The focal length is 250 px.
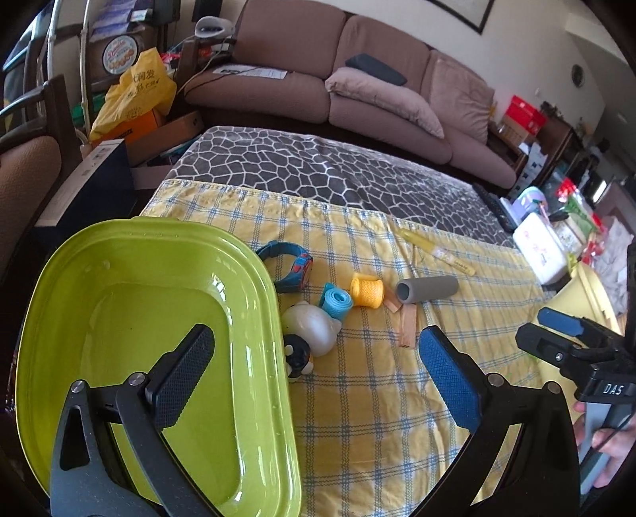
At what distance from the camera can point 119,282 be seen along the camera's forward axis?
18.2 cm

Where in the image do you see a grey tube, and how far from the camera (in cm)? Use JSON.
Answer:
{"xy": [427, 288], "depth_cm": 25.5}

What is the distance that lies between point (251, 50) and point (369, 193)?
1.313 metres

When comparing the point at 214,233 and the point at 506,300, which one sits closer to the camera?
the point at 214,233

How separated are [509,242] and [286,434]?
629mm

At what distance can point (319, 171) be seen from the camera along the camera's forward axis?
0.401 meters

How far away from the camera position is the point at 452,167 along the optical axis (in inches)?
41.57

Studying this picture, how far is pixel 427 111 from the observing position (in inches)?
32.12

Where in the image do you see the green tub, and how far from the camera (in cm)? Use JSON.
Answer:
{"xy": [119, 278], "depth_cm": 18.1}

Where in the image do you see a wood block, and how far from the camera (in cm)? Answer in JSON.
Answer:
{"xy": [408, 332], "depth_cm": 23.4}

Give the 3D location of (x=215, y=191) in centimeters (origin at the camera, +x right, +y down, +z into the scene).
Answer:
(-13.5, -8.7, 30.1)

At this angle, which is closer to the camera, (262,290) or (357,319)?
(262,290)

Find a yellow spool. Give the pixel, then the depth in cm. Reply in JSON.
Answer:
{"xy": [368, 292], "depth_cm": 23.2}

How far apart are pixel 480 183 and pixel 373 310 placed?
133.8 cm

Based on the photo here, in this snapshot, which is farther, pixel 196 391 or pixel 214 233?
pixel 214 233

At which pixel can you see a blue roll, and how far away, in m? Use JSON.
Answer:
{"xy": [336, 300], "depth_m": 0.210}

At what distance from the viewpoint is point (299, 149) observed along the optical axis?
0.436 metres

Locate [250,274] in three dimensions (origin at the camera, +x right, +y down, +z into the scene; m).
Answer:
(-0.052, 0.014, 0.189)

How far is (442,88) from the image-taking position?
116.8 cm

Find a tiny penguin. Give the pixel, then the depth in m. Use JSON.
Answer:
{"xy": [298, 354], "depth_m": 0.168}

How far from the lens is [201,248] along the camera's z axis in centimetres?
19.7

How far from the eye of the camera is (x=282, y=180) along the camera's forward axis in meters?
0.358

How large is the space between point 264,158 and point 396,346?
0.346m
